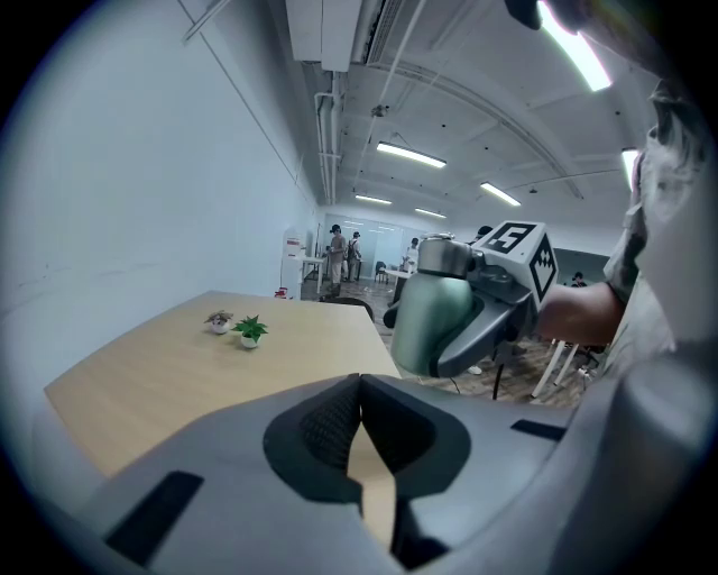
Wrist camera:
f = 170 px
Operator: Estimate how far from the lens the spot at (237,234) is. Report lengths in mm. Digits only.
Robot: 1177
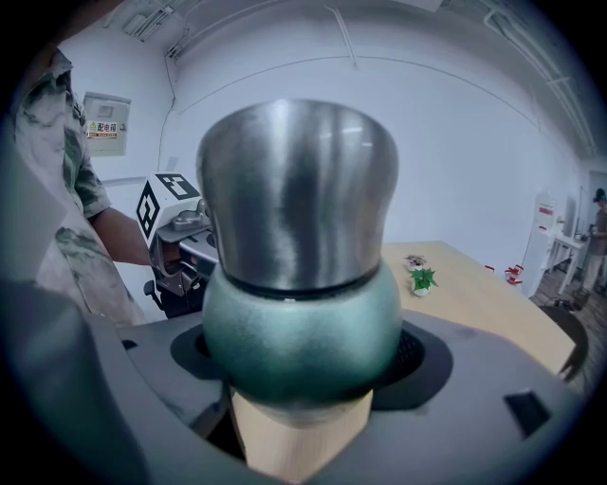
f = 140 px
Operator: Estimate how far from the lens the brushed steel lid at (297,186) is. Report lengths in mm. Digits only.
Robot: 56
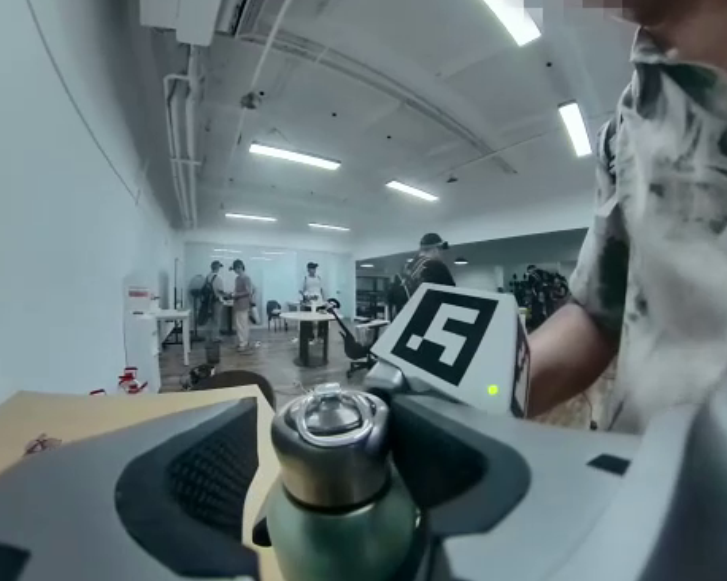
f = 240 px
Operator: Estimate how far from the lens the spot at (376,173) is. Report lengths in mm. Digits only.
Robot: 4857
